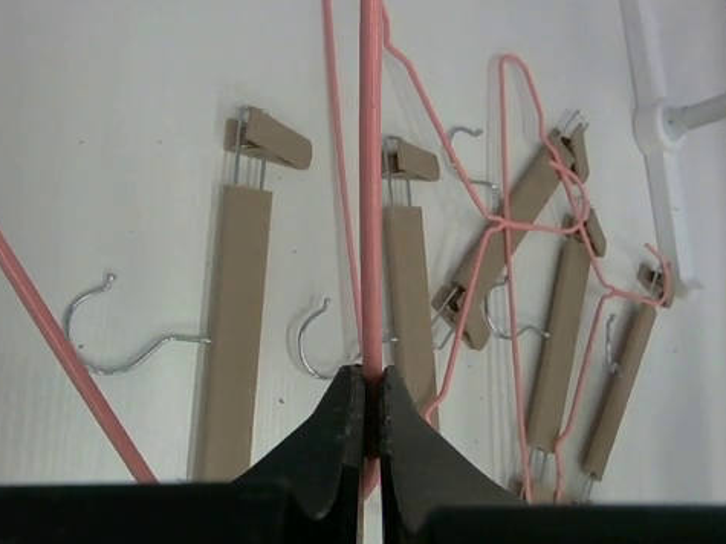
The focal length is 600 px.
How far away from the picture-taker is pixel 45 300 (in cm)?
30.4

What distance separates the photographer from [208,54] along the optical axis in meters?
0.373

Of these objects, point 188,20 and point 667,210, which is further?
point 667,210

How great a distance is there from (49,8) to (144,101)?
0.064 m

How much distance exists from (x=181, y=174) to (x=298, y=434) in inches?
11.27

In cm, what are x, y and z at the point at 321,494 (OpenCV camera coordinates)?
(-0.5, 2.7, 7.1)

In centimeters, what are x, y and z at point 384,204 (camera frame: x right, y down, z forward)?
(1.5, -4.8, 43.2)

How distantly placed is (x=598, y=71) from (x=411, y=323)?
36.7cm

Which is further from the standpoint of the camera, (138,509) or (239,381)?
(239,381)

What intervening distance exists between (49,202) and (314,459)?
28.2cm

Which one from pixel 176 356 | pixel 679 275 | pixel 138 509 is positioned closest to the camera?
pixel 138 509

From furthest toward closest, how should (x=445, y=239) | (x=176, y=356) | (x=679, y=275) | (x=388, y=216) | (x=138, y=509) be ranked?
(x=679, y=275)
(x=445, y=239)
(x=388, y=216)
(x=176, y=356)
(x=138, y=509)

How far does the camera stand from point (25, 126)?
310 millimetres

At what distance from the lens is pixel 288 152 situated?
381 mm

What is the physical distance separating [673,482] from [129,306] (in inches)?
22.56

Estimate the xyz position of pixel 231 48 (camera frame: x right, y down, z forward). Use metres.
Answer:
(-0.083, -0.140, 0.381)

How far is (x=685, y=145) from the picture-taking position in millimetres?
701

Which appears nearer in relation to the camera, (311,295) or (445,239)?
(311,295)

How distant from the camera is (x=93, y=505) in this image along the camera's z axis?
33 mm

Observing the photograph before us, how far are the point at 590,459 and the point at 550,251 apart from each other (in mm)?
188

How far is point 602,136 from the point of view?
0.601m

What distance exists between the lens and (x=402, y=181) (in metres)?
0.445

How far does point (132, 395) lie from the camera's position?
0.322 m
